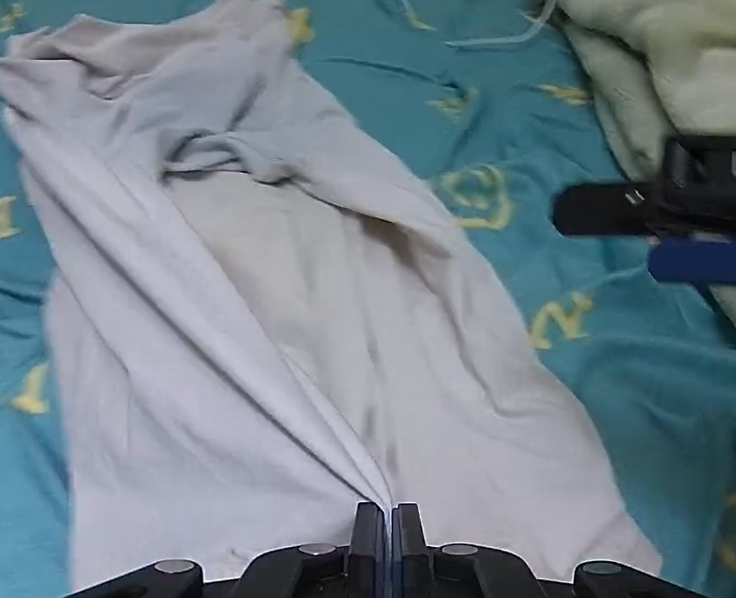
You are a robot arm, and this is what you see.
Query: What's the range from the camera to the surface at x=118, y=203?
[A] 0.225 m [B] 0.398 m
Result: [B] 0.398 m
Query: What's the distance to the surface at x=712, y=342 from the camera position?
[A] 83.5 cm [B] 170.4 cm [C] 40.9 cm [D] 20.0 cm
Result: [C] 40.9 cm
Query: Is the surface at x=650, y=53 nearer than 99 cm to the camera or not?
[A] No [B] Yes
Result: [B] Yes
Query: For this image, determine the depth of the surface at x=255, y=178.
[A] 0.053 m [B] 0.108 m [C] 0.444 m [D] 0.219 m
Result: [C] 0.444 m
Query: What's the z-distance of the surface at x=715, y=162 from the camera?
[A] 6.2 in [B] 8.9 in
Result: [A] 6.2 in
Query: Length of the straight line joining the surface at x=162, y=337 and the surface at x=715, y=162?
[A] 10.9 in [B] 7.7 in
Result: [A] 10.9 in
